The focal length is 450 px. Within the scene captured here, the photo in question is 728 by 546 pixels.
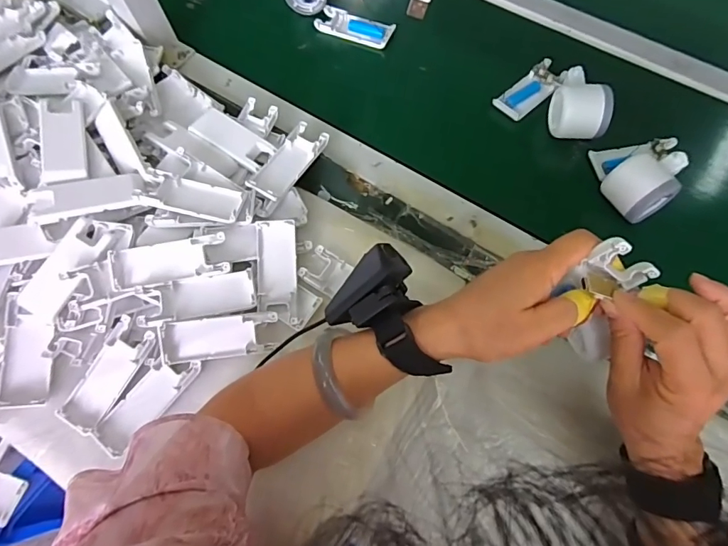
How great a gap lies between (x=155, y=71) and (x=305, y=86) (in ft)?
0.586

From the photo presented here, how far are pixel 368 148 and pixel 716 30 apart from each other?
550mm

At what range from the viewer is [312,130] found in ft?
1.737

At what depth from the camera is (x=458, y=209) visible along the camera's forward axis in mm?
495

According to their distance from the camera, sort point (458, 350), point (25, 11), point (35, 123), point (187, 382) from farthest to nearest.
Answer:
point (25, 11) > point (35, 123) > point (187, 382) > point (458, 350)

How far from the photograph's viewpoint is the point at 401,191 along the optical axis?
50.8cm

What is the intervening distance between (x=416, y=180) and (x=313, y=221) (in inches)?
5.06

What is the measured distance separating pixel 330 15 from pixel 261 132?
8.91 inches

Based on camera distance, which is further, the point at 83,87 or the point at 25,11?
the point at 25,11

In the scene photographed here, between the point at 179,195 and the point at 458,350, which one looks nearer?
the point at 458,350

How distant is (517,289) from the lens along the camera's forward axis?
28.9 cm

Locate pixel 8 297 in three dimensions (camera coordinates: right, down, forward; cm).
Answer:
(-33.1, 2.3, 43.4)

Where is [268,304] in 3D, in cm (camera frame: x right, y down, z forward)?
(-9.1, 3.1, 43.8)

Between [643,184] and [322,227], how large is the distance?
331 millimetres

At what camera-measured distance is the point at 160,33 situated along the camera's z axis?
575 millimetres

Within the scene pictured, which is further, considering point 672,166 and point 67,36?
point 67,36

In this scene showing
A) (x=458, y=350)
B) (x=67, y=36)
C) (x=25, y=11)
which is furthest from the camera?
(x=25, y=11)

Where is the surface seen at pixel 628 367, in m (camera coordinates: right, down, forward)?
(0.176, 0.063, 0.292)

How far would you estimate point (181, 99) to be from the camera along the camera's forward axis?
1.797 ft

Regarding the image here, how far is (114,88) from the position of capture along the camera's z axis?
1.682 feet

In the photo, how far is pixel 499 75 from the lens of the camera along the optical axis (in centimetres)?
58.9

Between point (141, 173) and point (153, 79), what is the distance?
145 mm

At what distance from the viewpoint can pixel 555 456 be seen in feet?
1.305
